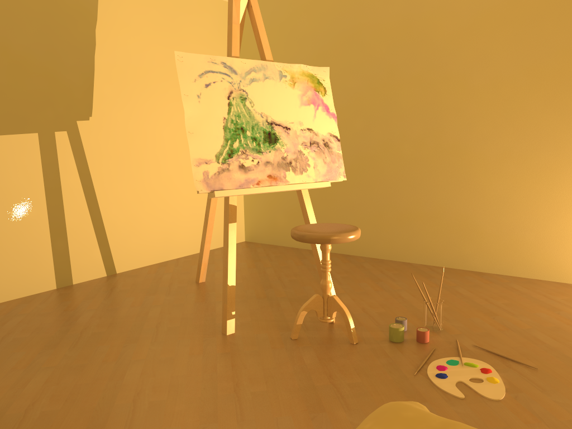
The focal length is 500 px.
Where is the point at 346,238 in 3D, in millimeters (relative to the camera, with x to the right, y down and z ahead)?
(281, 114, 2314)

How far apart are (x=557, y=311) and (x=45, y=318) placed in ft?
9.58

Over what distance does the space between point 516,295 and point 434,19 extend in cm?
204

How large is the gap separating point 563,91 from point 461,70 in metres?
0.69

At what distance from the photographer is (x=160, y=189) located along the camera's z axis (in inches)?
163

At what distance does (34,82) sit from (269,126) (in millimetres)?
1671

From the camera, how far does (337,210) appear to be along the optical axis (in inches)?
171

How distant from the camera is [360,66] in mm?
4053

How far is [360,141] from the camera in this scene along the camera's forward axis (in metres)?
4.14

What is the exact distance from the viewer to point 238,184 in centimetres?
260

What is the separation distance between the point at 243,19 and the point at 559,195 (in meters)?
2.34

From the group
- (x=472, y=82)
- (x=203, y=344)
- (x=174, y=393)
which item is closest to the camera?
(x=174, y=393)

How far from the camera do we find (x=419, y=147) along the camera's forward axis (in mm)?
3837

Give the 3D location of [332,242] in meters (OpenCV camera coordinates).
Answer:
(0.22, 0.13, 2.30)

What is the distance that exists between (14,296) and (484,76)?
352cm

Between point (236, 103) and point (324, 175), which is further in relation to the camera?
point (324, 175)

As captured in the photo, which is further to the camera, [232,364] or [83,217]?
[83,217]

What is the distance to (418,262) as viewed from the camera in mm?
3959

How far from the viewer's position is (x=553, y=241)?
11.0 feet

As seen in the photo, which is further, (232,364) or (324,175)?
(324,175)

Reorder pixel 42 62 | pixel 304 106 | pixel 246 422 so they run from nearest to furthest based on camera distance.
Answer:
pixel 246 422 < pixel 304 106 < pixel 42 62

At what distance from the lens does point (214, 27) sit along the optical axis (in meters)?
4.51

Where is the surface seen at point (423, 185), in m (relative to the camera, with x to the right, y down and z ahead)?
(1.07, -0.22, 3.86)
